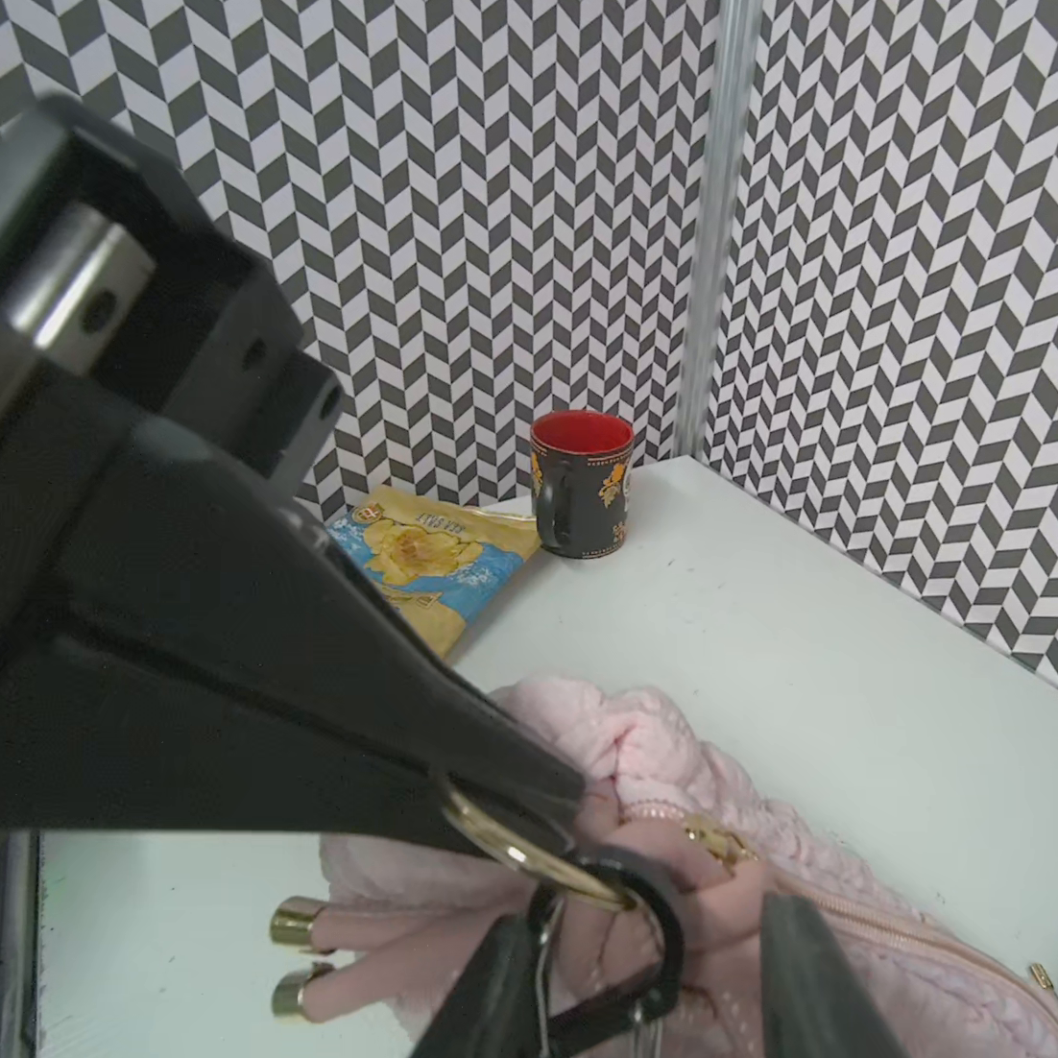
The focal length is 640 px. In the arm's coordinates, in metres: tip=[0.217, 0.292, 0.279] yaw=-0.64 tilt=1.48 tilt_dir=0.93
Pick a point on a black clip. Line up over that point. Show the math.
Black clip: pixel (665, 942)
Going straight down, the gripper lands at: (605, 1011)
Offset right in the image ~ 0.010 m
Offset up in the image ~ 0.009 m
Image right, in the arm's axes = (cos(yaw), sin(yaw)) = (cos(-0.64), sin(-0.64)) = (0.802, -0.597)
Image up, in the arm's axes = (-sin(yaw), cos(yaw)) = (0.597, 0.802)
Move = offset right * image right + offset up * image up = 0.010 * (0.802, -0.597) + 0.009 * (0.597, 0.802) = (0.013, 0.001) m
New position = tip + move = (0.217, 0.292) + (0.013, 0.001) = (0.230, 0.293) m
Distance to move = sqrt(0.013**2 + 0.001**2) = 0.013 m
Lined up to begin with (within 0.02 m)? 0.013 < 0.02, so yes
